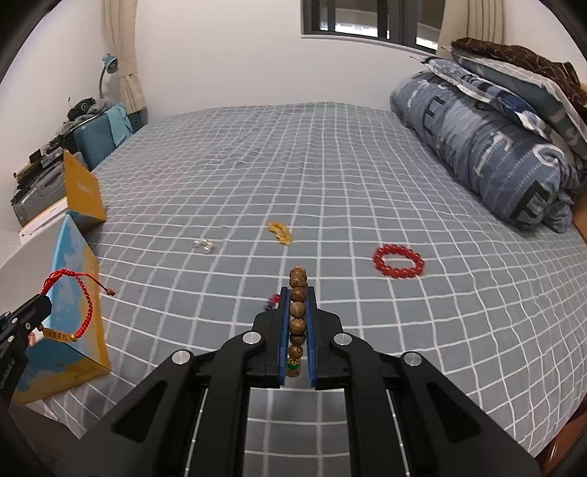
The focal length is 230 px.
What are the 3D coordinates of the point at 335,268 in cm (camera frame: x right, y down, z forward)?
(4.9, 4.0, 31.1)

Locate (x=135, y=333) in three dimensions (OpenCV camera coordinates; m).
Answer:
(-0.215, 0.124, 0.219)

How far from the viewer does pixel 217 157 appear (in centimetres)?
65.1

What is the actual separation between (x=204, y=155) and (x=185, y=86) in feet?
2.243

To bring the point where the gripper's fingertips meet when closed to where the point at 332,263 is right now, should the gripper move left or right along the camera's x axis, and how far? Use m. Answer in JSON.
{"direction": "right", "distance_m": 0.045}

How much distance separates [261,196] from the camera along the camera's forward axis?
1.525 ft

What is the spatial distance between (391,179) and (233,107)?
90.0 centimetres

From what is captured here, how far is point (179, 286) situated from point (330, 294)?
20.6cm

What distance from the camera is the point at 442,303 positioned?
25.5 centimetres

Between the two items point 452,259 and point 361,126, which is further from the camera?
point 361,126

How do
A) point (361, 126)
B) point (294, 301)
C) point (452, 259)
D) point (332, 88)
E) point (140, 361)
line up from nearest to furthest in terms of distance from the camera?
point (294, 301), point (140, 361), point (452, 259), point (361, 126), point (332, 88)

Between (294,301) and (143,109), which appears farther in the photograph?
(143,109)

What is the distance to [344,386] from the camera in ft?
0.203

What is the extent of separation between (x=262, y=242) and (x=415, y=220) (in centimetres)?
29.0

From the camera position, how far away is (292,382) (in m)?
0.197

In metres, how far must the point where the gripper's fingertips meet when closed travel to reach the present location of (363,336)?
0.146

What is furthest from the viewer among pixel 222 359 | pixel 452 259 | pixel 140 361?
pixel 452 259

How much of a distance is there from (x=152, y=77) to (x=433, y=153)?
1.497 meters

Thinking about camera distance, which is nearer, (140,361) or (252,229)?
(140,361)

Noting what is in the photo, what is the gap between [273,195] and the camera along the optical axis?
465mm

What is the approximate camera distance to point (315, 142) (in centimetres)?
72.2

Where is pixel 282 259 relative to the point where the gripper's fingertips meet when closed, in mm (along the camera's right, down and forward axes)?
(-27, -8, 195)

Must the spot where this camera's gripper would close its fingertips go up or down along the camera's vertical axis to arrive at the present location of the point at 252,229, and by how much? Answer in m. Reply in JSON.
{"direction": "up", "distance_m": 0.054}

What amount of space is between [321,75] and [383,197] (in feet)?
2.705

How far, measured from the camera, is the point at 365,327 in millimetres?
242

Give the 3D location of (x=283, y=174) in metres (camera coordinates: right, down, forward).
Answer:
(-0.043, -0.163, 0.550)

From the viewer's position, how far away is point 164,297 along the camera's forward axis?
26.3 centimetres
